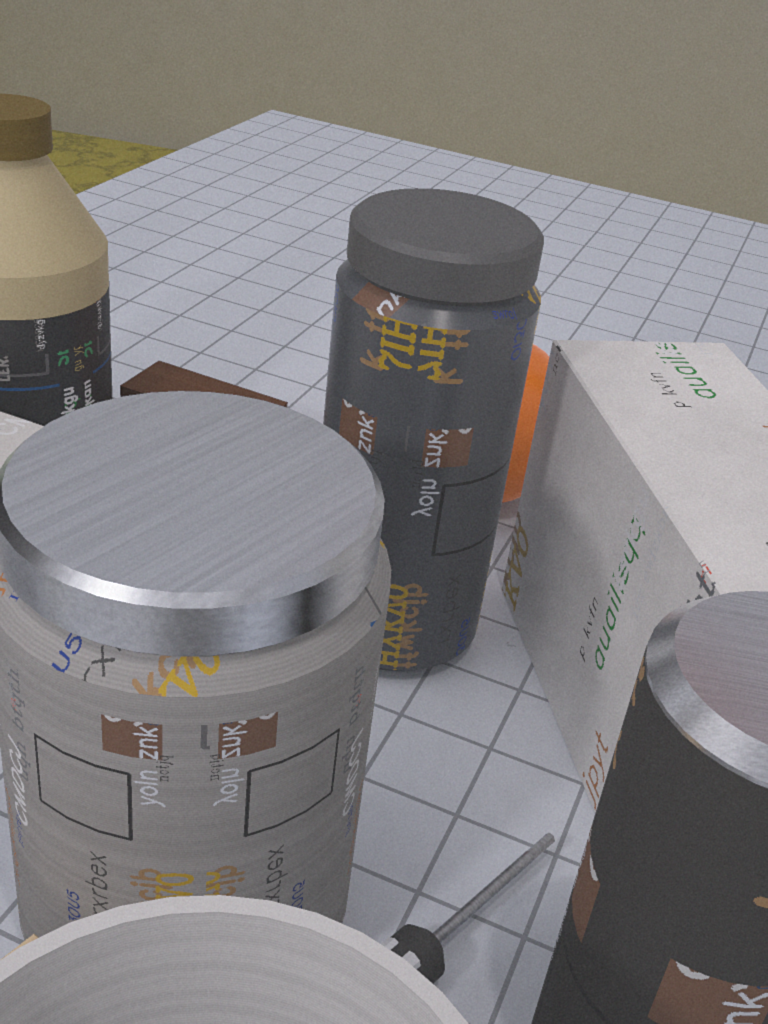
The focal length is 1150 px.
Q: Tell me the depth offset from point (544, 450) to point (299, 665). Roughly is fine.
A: Approximately -17 cm.
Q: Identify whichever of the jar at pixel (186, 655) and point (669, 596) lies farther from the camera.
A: Point (669, 596).
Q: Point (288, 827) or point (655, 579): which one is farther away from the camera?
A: Point (655, 579).
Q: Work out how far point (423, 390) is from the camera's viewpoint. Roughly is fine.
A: Approximately 32 cm.
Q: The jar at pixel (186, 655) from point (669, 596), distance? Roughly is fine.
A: Approximately 14 cm.
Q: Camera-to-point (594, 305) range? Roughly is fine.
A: Approximately 67 cm.
